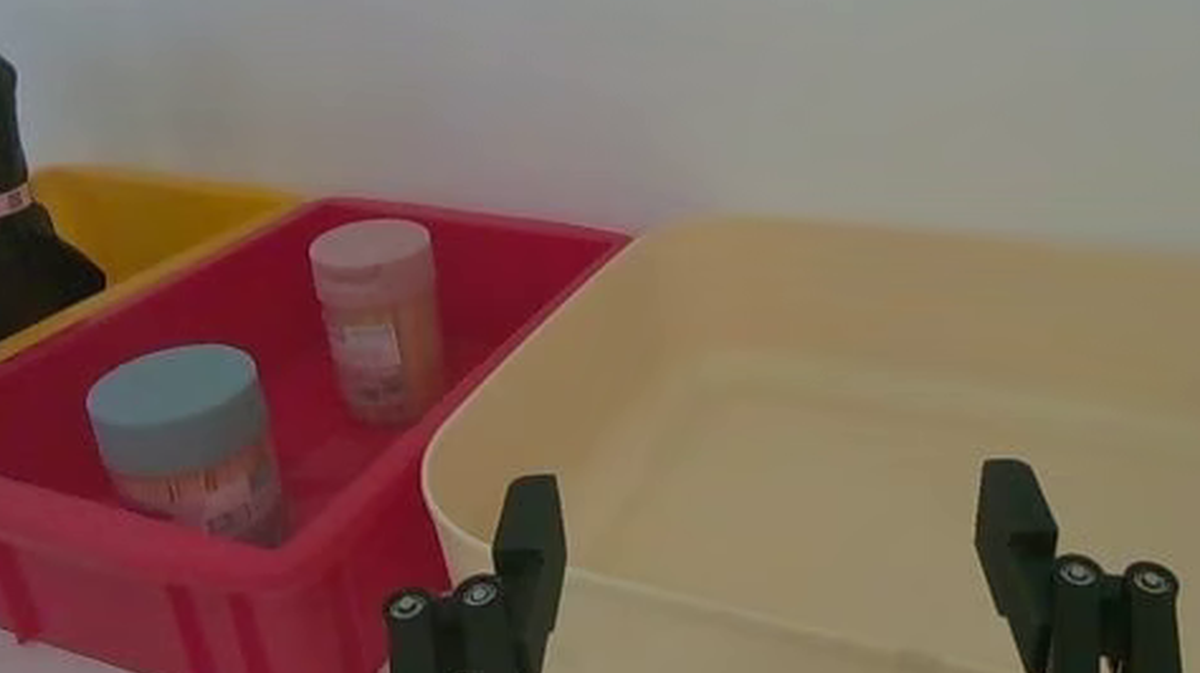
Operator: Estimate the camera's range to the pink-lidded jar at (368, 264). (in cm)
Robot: The camera is 40.5 cm from the pink-lidded jar at (368, 264).
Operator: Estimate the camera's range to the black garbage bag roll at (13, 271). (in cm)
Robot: The camera is 45.5 cm from the black garbage bag roll at (13, 271).
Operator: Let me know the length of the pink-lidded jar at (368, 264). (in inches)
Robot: Around 3.5 in, longest side.
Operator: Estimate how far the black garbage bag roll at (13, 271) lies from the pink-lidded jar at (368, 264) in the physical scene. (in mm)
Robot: They're about 191 mm apart.
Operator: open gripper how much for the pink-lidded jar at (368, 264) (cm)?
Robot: roughly 4.5 cm
